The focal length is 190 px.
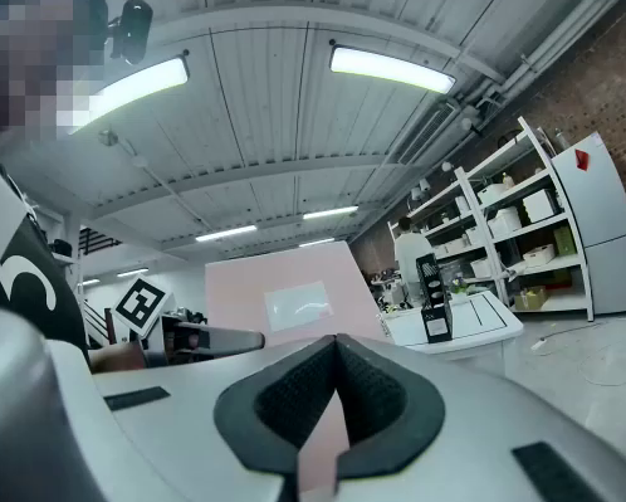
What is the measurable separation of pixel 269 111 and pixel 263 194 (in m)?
1.843

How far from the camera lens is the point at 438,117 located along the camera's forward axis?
185.3 cm

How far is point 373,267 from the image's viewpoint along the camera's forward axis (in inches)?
254.74

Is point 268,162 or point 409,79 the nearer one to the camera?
point 409,79

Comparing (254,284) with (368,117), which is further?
(368,117)

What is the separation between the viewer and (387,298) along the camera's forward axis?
400.3 centimetres

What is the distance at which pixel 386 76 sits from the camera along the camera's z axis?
45.70 inches

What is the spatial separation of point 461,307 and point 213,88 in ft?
8.431

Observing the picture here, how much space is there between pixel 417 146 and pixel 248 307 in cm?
322.3

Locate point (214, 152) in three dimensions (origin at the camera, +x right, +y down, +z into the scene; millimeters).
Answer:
(-1319, -1258, 2196)

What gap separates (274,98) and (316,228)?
4.426m

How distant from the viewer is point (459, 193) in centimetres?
229.3

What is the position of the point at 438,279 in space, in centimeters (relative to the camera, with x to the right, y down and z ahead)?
(56.9, 14.0, 75.5)

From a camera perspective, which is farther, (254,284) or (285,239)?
(285,239)

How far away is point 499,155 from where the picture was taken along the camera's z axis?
1337mm

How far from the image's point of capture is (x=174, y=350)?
198mm

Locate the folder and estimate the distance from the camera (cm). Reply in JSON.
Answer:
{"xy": [291, 293], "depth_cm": 27.4}

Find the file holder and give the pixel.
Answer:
[435, 306]

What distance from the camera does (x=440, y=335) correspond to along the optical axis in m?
0.557
